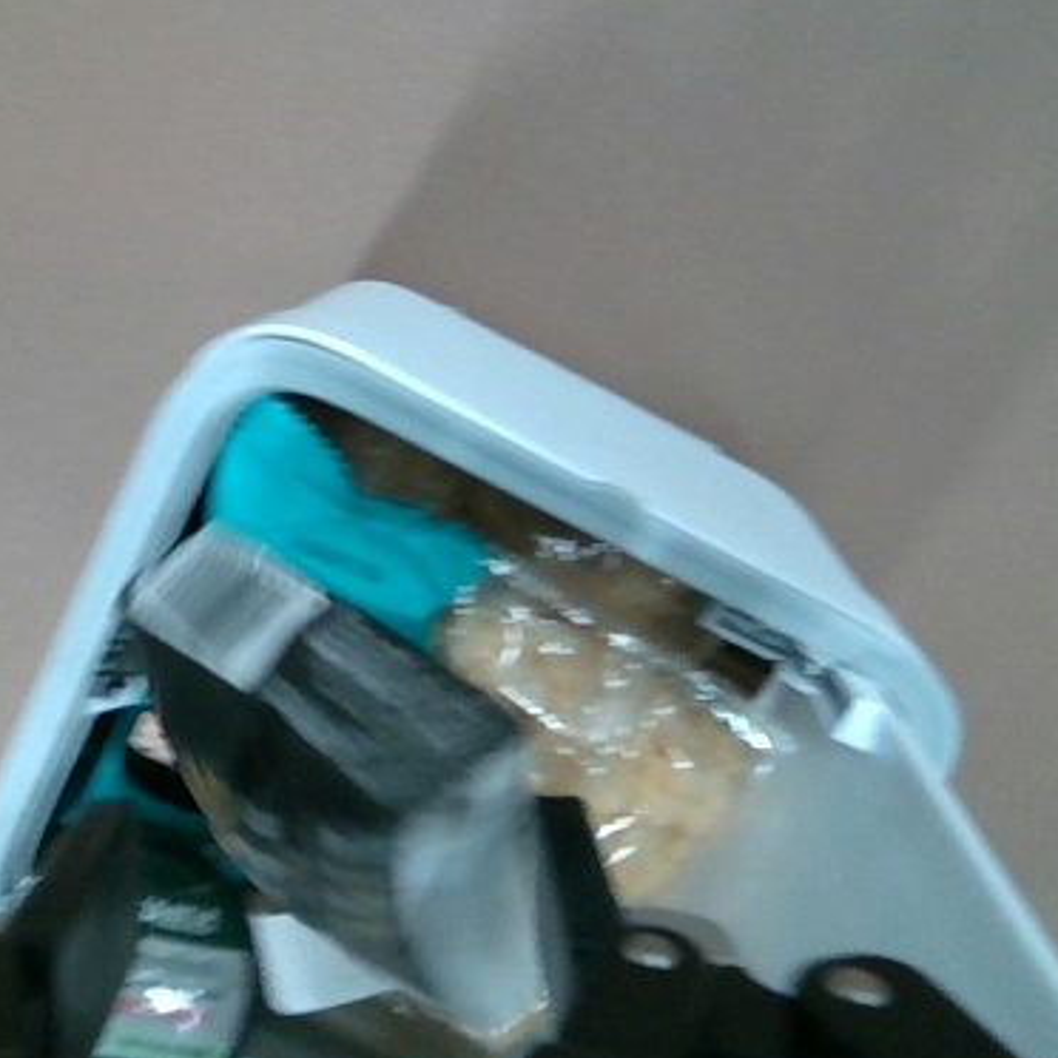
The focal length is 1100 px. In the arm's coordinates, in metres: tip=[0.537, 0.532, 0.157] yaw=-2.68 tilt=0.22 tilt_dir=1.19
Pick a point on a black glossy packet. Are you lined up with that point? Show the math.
Black glossy packet: at (342, 729)
Where the gripper would land: (332, 845)
Error right in the picture ≈ 0.003 m
Error up in the picture ≈ 0.021 m
Picture right, in the arm's axes = (cos(yaw), sin(yaw)) = (cos(-2.68), sin(-2.68)) = (-0.895, -0.445)
Picture up, in the arm's axes = (-sin(yaw), cos(yaw)) = (0.445, -0.895)
Move = error right × picture right + error up × picture up = 0.003 × (-0.895, -0.445) + 0.021 × (0.445, -0.895) = (0.007, -0.020) m
New position = tip + move = (0.537, 0.532) + (0.007, -0.020) = (0.544, 0.512) m
Length of the move = √(0.007² + (-0.020)²) = 0.021 m
Lined up (within 0.02 m)? 0.021 ≥ 0.02, so no
